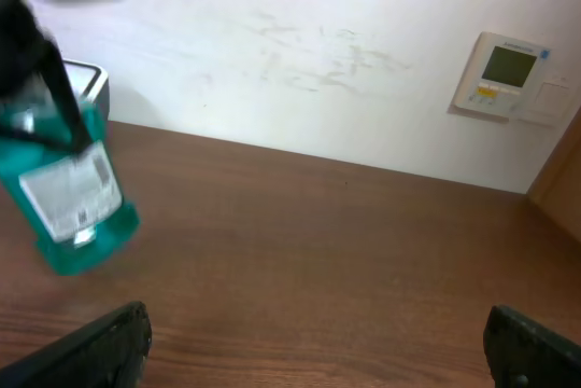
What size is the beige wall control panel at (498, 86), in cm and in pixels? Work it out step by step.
Actual size ≈ 12.6 cm
Opposite edges: (491, 113), (513, 39)
Apparent size = √((513 - 491)² + (113 - 39)²) = 77 px
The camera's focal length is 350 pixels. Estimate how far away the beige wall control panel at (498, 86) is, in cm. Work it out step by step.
Depth = focal length × actual size / apparent size = 350 × 12.6 / 77 = 57.3 cm
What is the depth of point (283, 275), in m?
0.354
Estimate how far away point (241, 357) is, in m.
0.266
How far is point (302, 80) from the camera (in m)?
0.579
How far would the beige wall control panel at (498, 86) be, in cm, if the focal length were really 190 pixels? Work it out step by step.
Depth = focal length × actual size / apparent size = 190 × 12.6 / 77 = 31.1 cm
